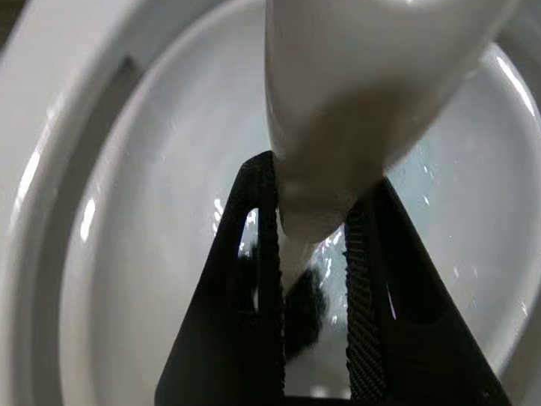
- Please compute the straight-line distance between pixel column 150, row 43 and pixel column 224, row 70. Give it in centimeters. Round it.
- about 7 cm
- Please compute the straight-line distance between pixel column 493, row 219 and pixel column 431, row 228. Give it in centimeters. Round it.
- about 5 cm
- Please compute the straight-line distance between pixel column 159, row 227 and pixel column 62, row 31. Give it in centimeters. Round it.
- about 15 cm
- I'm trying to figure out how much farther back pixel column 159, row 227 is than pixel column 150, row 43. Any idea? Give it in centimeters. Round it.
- about 7 cm
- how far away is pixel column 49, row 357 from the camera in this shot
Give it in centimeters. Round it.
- about 27 cm
